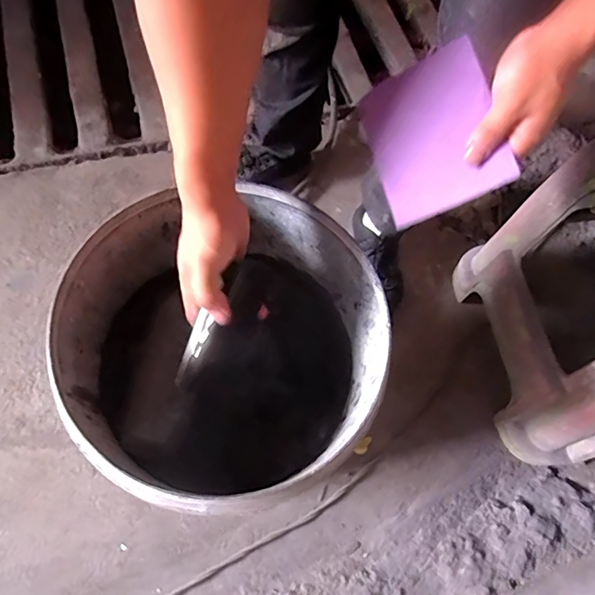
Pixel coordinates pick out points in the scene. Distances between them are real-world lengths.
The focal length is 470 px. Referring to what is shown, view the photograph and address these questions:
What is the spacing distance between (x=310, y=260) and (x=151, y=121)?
0.69 m

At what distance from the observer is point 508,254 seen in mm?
720

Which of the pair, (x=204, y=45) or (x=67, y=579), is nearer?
(x=204, y=45)

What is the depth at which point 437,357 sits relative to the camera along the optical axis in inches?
32.66

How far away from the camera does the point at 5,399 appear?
2.345ft

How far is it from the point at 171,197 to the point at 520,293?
20.02 inches

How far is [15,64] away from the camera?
3.520ft

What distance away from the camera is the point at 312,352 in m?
0.59

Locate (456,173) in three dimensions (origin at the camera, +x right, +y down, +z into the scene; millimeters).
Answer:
(143, -112, 420)

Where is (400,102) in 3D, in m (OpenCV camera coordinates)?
(0.095, -0.181, 0.432)

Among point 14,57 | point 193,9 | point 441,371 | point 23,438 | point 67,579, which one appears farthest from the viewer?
point 14,57

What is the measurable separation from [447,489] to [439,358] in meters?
0.22

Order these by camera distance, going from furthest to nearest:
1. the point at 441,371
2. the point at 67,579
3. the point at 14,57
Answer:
the point at 14,57
the point at 441,371
the point at 67,579

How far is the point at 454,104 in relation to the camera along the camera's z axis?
0.42m

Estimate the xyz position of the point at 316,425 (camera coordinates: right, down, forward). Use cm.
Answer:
(2.3, 15.4, 56.1)

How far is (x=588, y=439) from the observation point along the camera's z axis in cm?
65.5

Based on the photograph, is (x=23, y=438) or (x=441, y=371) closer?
(x=23, y=438)

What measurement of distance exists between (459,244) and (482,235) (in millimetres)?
47

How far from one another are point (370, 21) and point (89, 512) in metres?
1.24

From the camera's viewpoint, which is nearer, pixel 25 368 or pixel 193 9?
pixel 193 9

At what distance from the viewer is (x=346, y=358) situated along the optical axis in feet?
1.94

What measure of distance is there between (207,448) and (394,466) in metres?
0.34

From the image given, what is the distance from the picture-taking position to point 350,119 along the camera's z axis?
3.485 feet
